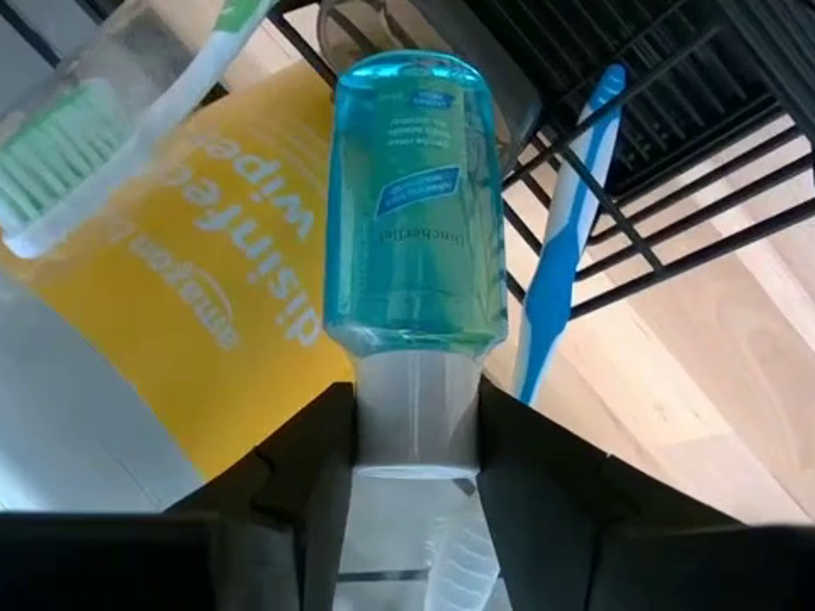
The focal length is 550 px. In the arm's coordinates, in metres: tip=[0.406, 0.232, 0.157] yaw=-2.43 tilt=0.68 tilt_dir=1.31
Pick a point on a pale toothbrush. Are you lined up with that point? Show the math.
Pale toothbrush: pixel (549, 297)
Going straight down, the gripper lands at: (539, 237)
Error right in the picture ≈ 0.010 m
Error up in the picture ≈ -0.005 m
Picture right, in the arm's axes = (cos(yaw), sin(yaw)) = (cos(-2.43), sin(-2.43)) = (-0.757, -0.653)
Picture up, in the arm's axes = (-sin(yaw), cos(yaw)) = (0.653, -0.757)
Move = error right · picture right + error up · picture up = 0.010 · (-0.757, -0.653) + (-0.005) · (0.653, -0.757) = (-0.011, -0.003) m
New position = tip + move = (0.406, 0.232) + (-0.011, -0.003) = (0.395, 0.229) m
Length of the move = √((-0.011)² + (-0.003)²) = 0.011 m
Lined up (within 0.02 m)? 0.011 < 0.02, so yes
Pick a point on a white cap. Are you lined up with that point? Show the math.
White cap: pixel (416, 384)
Going straight down, the gripper lands at: (539, 237)
Error right in the picture ≈ 0.004 m
Error up in the picture ≈ 0.017 m (as if seen from straight overhead; perspective puts the point's pixel below the landing spot)
Picture right, in the arm's axes = (cos(yaw), sin(yaw)) = (cos(-2.43), sin(-2.43)) = (-0.757, -0.653)
Picture up, in the arm's axes = (-sin(yaw), cos(yaw)) = (0.653, -0.757)
Move = error right · picture right + error up · picture up = 0.004 · (-0.757, -0.653) + 0.017 · (0.653, -0.757) = (0.008, -0.015) m
New position = tip + move = (0.406, 0.232) + (0.008, -0.015) = (0.414, 0.217) m
Length of the move = √(0.008² + (-0.015)²) = 0.017 m
Lined up (within 0.02 m)? 0.017 < 0.02, so yes
